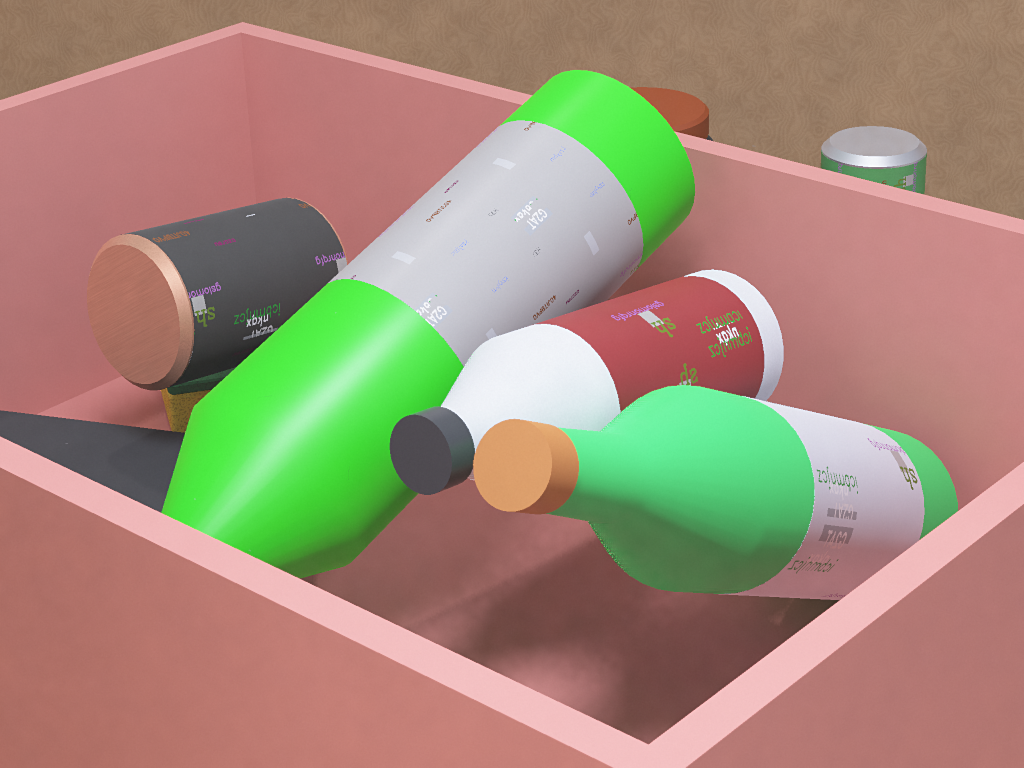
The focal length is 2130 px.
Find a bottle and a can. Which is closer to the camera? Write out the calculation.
Bottle: at (422, 319), depth ≈ 84.5 cm
Can: at (207, 288), depth ≈ 97.0 cm
Depths: 84.5 < 97.0
Closer to the camera: bottle
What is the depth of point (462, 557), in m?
0.980
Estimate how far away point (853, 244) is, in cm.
93.3
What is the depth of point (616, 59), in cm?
145.3
